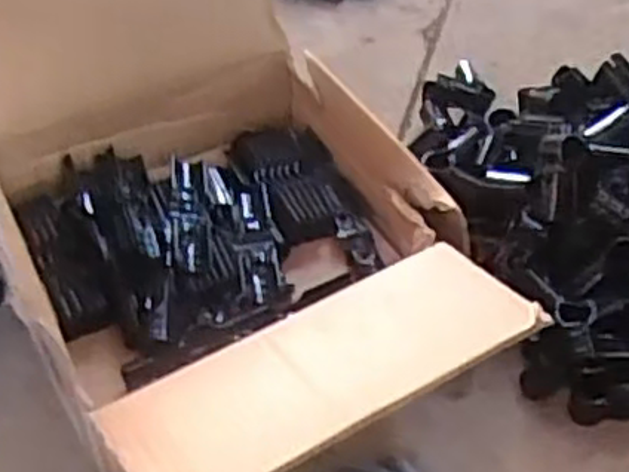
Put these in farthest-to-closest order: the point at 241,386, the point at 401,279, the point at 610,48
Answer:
the point at 610,48
the point at 401,279
the point at 241,386

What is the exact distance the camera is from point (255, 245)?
86.8 cm

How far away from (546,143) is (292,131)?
27.2 centimetres

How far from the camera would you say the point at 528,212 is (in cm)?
83.0

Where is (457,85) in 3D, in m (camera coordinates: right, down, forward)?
(0.164, -0.173, 1.086)

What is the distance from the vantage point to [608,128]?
896 millimetres

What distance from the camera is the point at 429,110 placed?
106.8 centimetres

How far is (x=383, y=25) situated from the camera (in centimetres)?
126.6

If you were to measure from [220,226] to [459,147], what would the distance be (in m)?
0.257

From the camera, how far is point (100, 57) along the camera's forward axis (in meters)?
0.913

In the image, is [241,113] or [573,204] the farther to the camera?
[241,113]

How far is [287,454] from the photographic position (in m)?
0.616

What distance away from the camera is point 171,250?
84.8 centimetres

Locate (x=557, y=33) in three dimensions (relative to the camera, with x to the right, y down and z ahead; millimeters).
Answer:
(309, -259, 1193)

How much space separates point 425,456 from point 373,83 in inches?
20.94

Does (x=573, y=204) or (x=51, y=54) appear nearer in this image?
(x=573, y=204)

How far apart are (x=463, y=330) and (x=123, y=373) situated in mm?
281

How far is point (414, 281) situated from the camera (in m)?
0.750

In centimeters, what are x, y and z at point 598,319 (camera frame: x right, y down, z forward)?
(24.2, 7.2, 80.2)

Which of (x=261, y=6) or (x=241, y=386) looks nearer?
(x=241, y=386)

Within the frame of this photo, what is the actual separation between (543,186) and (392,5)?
1.738 ft

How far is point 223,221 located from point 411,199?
0.583 ft

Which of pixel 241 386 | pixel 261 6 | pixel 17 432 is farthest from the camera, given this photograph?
pixel 261 6
